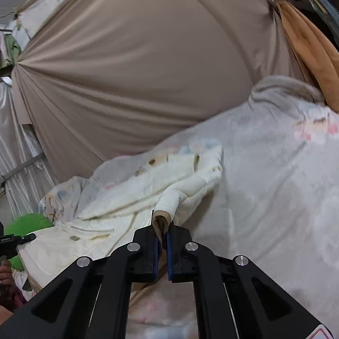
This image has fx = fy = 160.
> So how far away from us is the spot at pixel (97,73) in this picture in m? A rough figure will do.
Roughly 0.64 metres
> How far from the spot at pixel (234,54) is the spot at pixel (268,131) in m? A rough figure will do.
Roughly 0.45 metres
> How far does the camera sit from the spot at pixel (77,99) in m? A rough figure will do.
Roughly 0.72 metres
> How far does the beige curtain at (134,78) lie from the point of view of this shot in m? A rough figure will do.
Roughly 0.67 metres
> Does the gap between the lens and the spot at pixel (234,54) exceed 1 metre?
No
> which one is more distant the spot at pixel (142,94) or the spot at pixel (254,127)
The spot at pixel (142,94)
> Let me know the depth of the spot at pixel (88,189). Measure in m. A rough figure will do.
Roughly 0.88 metres
